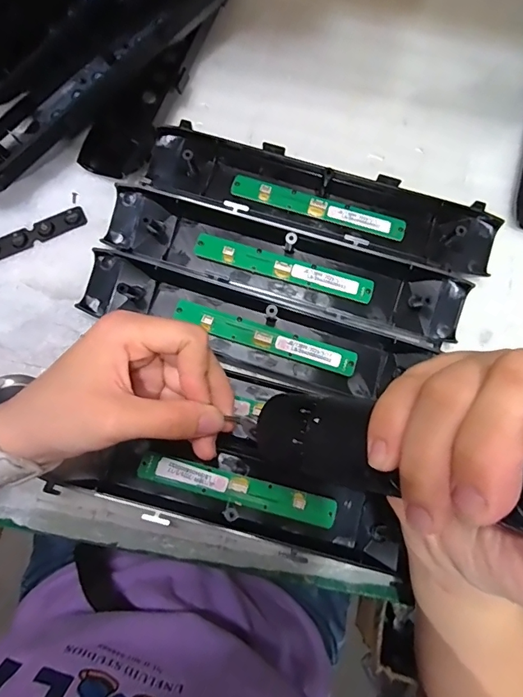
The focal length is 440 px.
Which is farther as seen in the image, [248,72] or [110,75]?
[248,72]

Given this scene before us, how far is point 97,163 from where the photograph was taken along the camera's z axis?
1.166 ft

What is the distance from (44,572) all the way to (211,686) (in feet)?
0.992

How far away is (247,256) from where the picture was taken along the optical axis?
34.1 cm

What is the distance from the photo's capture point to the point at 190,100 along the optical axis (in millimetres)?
372

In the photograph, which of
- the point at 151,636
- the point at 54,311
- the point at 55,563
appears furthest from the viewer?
the point at 55,563

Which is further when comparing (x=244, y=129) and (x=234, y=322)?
(x=244, y=129)

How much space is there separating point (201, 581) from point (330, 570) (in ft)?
0.489

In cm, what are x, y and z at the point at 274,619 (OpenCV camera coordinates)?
(1.2, 25.6, 41.9)

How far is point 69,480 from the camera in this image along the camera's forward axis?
0.301 m

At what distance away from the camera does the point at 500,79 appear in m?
0.388

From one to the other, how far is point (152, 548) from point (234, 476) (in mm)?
79

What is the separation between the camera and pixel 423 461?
0.133m

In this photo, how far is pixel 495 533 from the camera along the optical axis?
0.478 feet

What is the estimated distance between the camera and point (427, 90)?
1.265 feet

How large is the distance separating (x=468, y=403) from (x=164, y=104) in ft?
1.098

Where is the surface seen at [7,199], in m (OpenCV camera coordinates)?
(-0.201, -0.118, 0.352)

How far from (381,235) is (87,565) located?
385mm

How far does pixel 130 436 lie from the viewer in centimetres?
22.3

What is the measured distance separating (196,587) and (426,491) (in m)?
0.334

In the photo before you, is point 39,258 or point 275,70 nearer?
point 39,258

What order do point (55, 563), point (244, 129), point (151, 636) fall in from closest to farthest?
point (151, 636) < point (244, 129) < point (55, 563)

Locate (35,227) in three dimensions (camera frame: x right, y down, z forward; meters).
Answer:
(-0.177, -0.095, 0.347)
